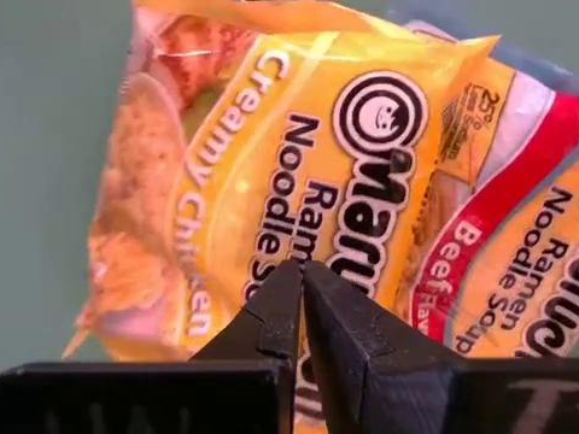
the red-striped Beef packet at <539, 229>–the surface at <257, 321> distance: 9.9 cm.
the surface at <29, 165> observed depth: 16.5 cm.
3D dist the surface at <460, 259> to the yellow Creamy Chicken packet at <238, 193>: 7.1 cm.
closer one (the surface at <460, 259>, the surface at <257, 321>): The surface at <257, 321>.
